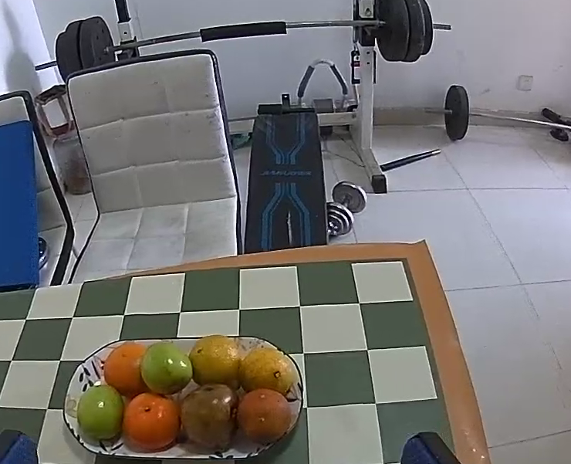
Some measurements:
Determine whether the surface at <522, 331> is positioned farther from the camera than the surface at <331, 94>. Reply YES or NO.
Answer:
NO
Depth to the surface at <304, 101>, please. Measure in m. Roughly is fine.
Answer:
2.3m
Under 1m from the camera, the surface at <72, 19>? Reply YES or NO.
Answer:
NO
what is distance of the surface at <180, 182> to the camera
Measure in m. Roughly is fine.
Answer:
1.3m
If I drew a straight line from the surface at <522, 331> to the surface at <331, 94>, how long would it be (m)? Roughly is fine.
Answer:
1.4m
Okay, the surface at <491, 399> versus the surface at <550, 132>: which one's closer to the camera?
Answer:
The surface at <491, 399>
